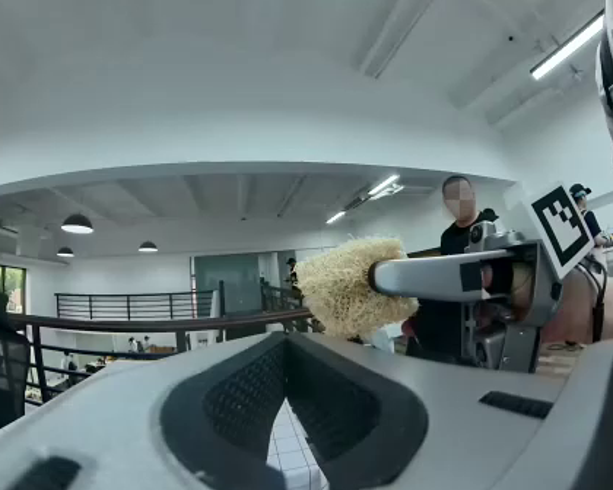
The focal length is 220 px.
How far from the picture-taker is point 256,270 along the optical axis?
7173 millimetres

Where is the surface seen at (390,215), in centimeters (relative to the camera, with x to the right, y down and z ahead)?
(236.6, -81.6, 600.7)

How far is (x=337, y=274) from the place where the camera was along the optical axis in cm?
16.5

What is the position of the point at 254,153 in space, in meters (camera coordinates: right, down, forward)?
(-0.422, -0.755, 1.685)

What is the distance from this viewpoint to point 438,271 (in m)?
0.14

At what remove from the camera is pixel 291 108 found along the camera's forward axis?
188.5 centimetres

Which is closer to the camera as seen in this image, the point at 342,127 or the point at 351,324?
the point at 351,324

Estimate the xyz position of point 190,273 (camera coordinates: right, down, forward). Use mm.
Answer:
(-3584, 938, 6289)

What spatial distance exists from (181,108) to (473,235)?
220.1 cm

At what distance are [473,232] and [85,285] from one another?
847.1 centimetres

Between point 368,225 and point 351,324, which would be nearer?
point 351,324

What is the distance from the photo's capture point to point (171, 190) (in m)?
4.83

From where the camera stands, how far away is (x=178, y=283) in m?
6.17

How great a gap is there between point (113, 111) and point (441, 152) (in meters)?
3.63

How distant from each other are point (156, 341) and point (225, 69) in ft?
22.02

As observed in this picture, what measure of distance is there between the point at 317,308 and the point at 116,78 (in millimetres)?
2809

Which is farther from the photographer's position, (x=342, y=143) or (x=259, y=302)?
(x=259, y=302)

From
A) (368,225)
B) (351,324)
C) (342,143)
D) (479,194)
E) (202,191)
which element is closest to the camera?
(351,324)

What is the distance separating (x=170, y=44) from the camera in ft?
5.01

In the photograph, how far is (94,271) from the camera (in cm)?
504.2

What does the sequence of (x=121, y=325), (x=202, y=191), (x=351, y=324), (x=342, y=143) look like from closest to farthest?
1. (x=351, y=324)
2. (x=121, y=325)
3. (x=342, y=143)
4. (x=202, y=191)

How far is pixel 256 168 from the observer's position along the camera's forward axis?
1.79m

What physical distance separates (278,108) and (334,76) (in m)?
0.92
